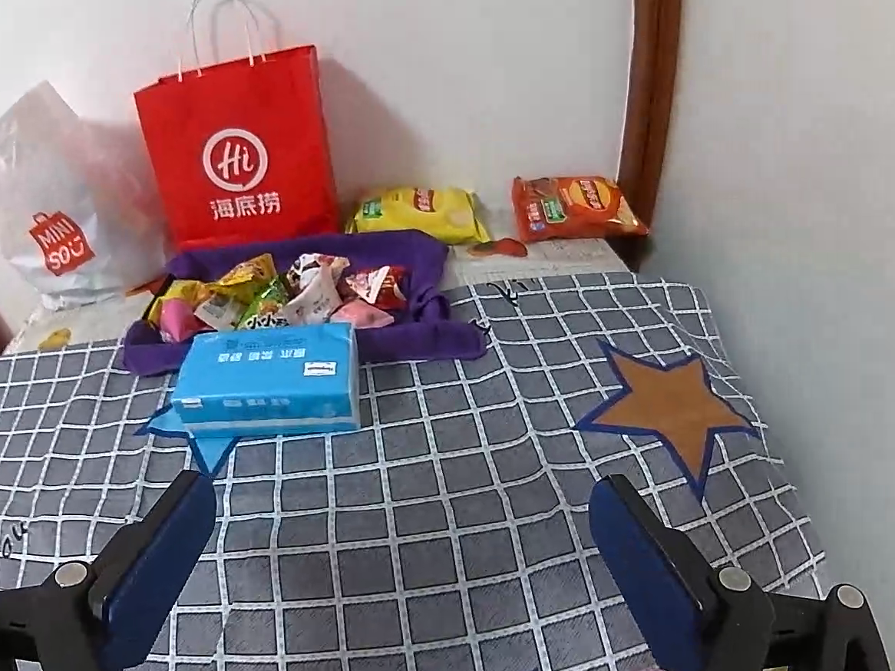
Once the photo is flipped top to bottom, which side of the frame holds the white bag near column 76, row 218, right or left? left
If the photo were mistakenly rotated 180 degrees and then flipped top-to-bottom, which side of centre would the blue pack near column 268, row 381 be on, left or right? right
